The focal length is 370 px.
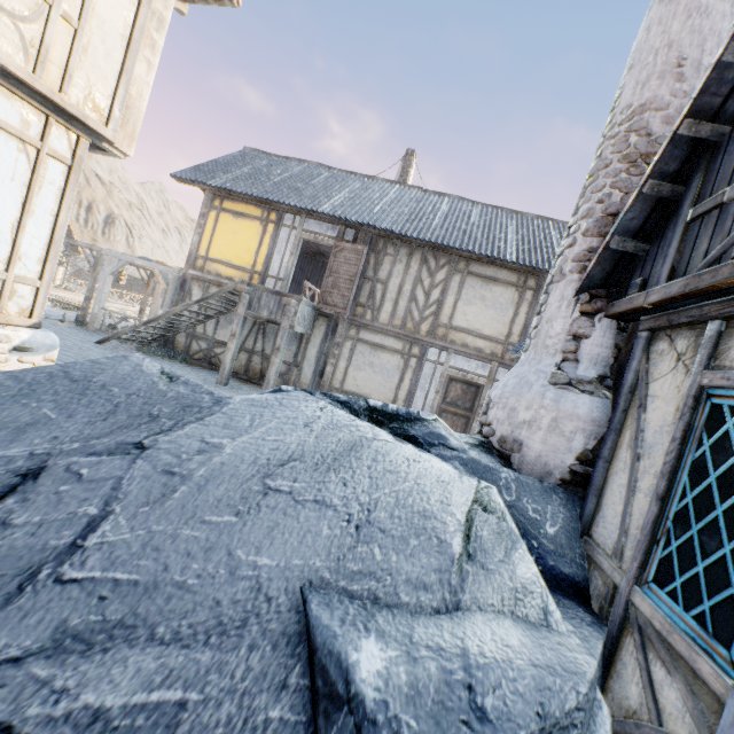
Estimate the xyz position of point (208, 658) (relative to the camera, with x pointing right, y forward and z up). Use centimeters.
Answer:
(-66, 152, -121)

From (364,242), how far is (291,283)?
725 centimetres

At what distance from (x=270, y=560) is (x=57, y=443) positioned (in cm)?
137

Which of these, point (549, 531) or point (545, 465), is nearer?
point (549, 531)

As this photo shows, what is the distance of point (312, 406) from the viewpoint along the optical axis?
2.78 m

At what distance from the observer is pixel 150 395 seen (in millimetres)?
2459

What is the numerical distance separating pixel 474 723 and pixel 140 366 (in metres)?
2.77

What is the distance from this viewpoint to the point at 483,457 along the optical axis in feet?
11.6

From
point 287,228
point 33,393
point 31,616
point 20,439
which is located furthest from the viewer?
point 287,228

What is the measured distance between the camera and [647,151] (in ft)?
11.8

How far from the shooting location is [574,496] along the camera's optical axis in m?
3.34

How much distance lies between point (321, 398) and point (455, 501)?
1.65m

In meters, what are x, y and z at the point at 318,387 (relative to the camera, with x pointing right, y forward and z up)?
(-1.59, 12.00, -0.66)

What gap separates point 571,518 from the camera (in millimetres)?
3191

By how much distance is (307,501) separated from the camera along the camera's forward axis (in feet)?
7.07

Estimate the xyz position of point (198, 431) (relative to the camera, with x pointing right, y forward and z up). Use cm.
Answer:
(-105, 229, -41)

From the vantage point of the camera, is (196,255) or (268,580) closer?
(268,580)

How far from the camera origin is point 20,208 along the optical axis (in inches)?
193

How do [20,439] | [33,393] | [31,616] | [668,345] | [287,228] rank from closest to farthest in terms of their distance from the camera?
[31,616] → [20,439] → [33,393] → [668,345] → [287,228]

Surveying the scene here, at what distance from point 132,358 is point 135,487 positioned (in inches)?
43.9

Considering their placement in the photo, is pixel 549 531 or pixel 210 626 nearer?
pixel 210 626

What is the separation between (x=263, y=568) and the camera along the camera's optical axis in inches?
73.0

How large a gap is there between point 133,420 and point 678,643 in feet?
10.9
